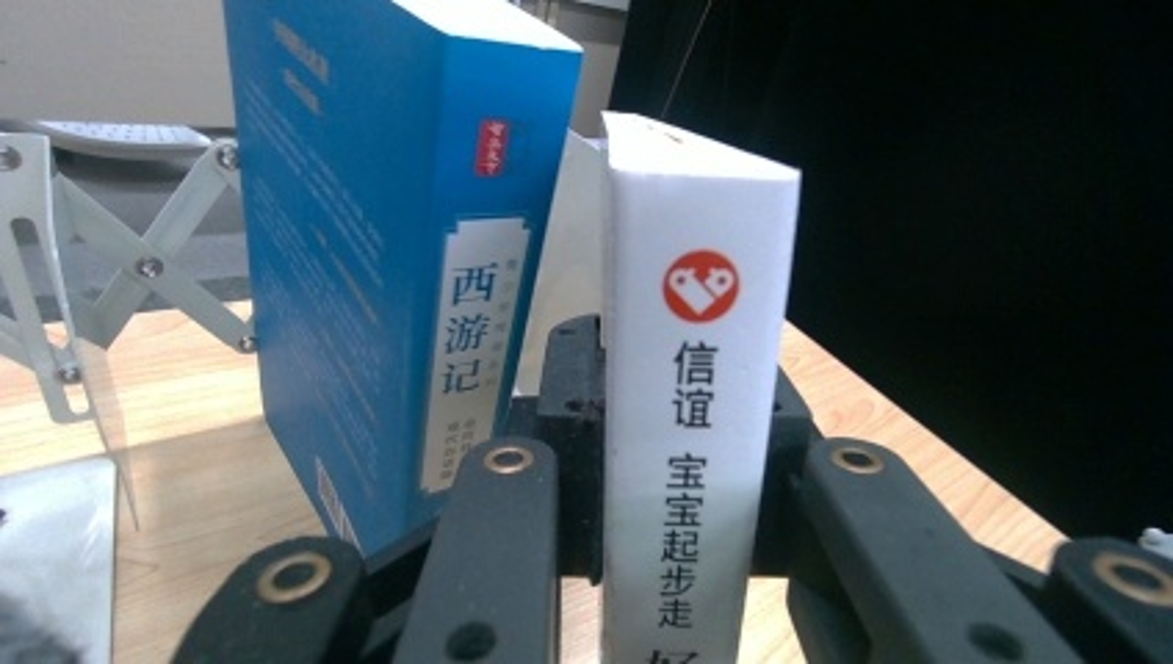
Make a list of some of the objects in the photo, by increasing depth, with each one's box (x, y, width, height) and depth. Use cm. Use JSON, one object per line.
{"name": "blue book", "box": [224, 0, 357, 553], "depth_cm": 12.3}
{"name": "black curtain", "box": [611, 0, 562, 537], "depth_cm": 102.7}

